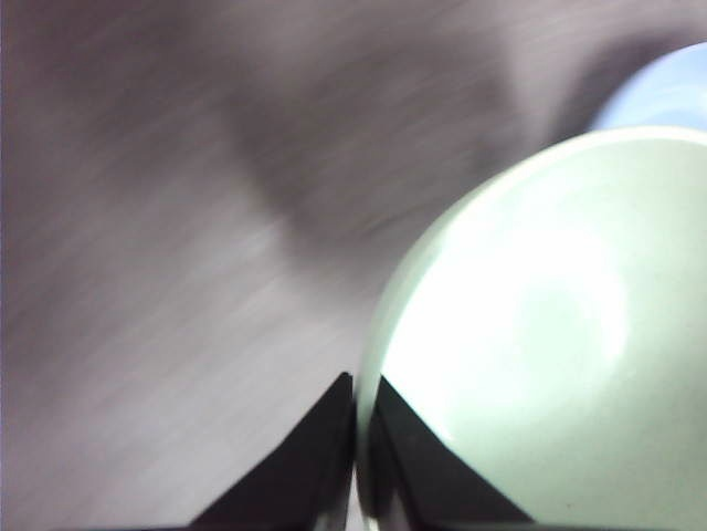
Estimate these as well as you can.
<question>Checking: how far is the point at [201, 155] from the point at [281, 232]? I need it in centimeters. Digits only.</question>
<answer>4.6</answer>
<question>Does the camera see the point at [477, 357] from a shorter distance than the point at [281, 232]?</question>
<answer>yes</answer>
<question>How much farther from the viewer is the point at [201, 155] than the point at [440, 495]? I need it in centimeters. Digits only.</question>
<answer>13.7</answer>
